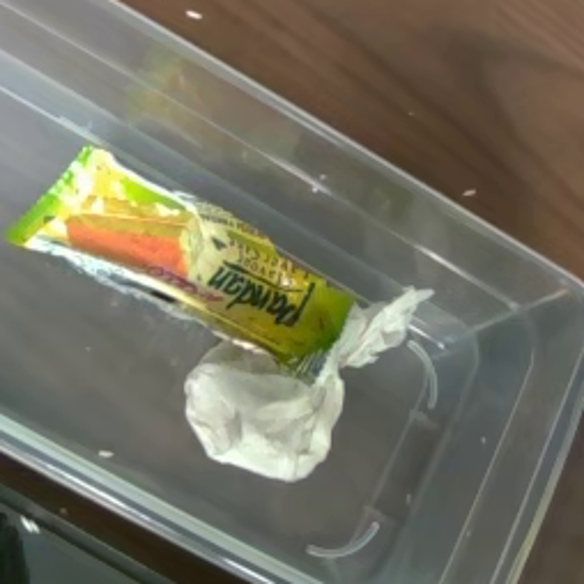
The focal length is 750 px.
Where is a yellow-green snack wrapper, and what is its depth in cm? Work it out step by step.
Position in the image: (148, 237)
Edges: (48, 191), (342, 328)
Apparent size = sqrt((342 - 48)^2 + (328 - 191)^2) = 324 px
True size: about 13.4 cm
Depth = focal length * true size / apparent size = 750 * 13.4 / 324 = 31.0 cm
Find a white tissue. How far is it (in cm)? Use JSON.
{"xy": [260, 412], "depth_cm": 28.4}
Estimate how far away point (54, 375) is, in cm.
29.8
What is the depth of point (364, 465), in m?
0.320
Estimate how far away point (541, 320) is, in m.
0.271
